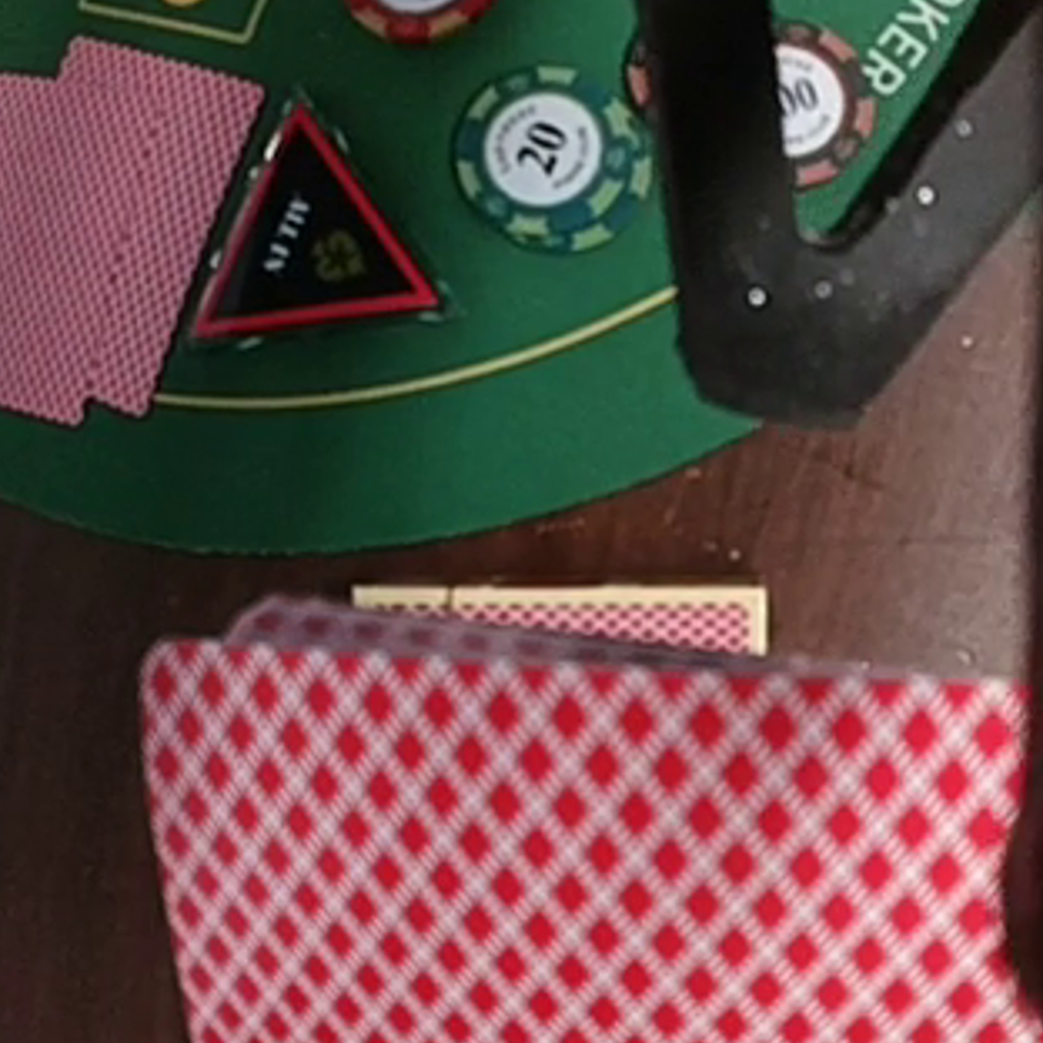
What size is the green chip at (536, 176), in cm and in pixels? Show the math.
Physical size: about 4.1 cm
Endpoints: (490, 223), (618, 95)
Apparent size = sqrt((618 - 490)^2 + (223 - 95)^2) = 181 px
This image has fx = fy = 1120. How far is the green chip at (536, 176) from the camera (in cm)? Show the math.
Depth = focal length * physical size / apparent size = 1120 * 4.1 / 181 = 25.4 cm
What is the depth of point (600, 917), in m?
0.062
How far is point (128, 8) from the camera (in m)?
0.258
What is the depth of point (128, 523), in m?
0.268
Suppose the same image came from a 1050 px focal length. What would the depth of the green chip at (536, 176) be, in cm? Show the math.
Depth = focal length * physical size / apparent size = 1050 * 4.1 / 181 = 23.8 cm
